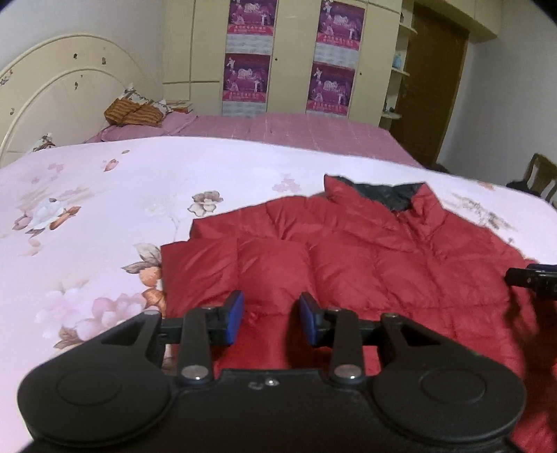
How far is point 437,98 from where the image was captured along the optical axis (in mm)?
2323

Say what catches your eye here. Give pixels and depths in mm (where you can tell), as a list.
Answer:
- pink floral bedspread [97,216]: 250 mm
- cream headboard [62,101]
- red quilted puffer jacket [366,258]: 219 mm
- chair [537,176]

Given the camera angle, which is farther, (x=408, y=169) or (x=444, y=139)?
(x=444, y=139)

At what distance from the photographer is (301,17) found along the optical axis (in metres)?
1.57

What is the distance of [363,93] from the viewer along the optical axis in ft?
6.55

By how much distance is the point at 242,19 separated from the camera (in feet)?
5.14

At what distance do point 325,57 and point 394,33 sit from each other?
72.7 cm

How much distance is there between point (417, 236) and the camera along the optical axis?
27.3cm

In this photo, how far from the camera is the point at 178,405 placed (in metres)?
0.05

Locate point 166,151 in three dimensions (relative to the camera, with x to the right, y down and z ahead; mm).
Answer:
(-178, -140, 385)

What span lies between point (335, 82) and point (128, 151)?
2128 millimetres

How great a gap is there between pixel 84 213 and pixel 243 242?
0.21 m

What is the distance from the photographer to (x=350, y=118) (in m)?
2.15

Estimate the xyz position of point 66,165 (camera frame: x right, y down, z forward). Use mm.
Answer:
(-364, -125, 332)

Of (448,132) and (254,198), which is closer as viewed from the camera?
(254,198)

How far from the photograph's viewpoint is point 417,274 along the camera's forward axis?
0.21 meters

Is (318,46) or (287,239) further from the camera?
(318,46)

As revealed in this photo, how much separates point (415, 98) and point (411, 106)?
11.5 centimetres
